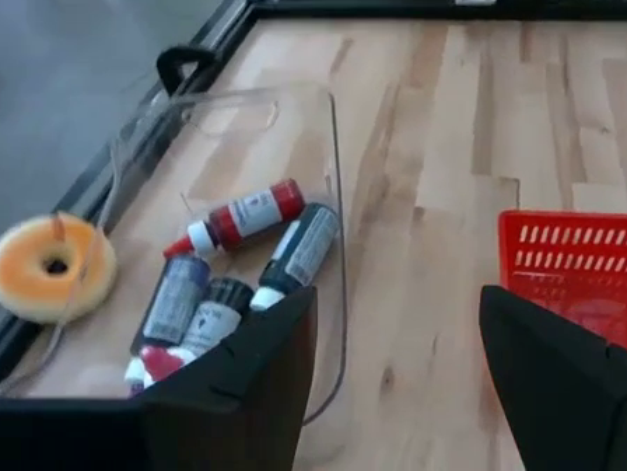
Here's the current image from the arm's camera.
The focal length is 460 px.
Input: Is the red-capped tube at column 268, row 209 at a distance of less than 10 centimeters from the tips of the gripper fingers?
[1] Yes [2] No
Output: [2] No
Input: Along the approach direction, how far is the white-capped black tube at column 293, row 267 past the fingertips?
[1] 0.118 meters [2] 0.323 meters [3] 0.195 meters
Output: [3] 0.195 meters
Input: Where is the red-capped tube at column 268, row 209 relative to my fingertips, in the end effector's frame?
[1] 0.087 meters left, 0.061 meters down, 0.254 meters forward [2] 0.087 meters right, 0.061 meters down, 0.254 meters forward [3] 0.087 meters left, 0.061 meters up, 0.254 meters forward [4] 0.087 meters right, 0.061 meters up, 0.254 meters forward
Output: [1] 0.087 meters left, 0.061 meters down, 0.254 meters forward
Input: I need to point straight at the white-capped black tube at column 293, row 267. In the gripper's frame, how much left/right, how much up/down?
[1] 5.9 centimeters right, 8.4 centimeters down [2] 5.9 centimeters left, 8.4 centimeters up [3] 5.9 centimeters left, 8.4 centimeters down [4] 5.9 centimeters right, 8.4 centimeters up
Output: [3] 5.9 centimeters left, 8.4 centimeters down
